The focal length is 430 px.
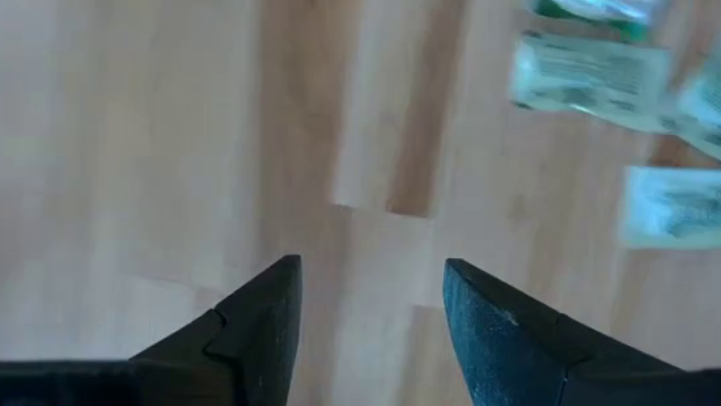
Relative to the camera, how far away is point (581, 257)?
0.632ft

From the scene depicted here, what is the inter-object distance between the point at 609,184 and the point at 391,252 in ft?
0.32

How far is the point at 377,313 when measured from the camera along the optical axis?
19.6 cm

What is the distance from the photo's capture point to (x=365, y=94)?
18.4 cm

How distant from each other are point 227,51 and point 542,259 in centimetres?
16.7

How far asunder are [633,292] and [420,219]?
0.335 feet

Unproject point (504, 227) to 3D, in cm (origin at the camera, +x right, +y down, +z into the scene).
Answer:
(6.4, 1.1, 19.1)

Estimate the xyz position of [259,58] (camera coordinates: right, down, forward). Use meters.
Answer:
(-0.044, -0.063, 0.182)

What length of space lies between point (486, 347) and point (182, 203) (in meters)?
0.15

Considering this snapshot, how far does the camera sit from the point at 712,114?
183 millimetres

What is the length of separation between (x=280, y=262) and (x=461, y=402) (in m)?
0.14

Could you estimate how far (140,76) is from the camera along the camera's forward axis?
18.3cm

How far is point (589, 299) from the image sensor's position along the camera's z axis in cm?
19.5

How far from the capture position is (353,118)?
0.607 feet

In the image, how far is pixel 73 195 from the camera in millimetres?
189

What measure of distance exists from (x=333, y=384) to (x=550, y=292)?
10.9cm

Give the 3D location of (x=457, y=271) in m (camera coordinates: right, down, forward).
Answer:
(0.022, 0.016, 0.099)

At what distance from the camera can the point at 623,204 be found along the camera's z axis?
18.9 cm
